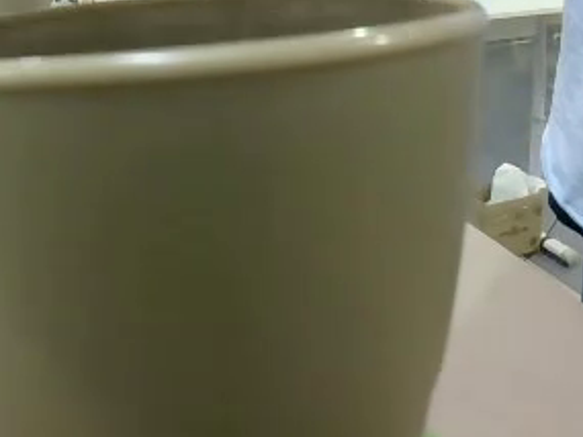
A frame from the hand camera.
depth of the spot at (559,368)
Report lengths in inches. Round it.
17

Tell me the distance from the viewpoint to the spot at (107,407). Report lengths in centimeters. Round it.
8

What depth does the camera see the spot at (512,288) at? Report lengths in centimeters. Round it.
51

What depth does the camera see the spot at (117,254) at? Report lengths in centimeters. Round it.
7

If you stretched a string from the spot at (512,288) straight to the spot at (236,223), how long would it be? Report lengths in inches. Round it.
19

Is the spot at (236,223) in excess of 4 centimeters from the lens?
yep

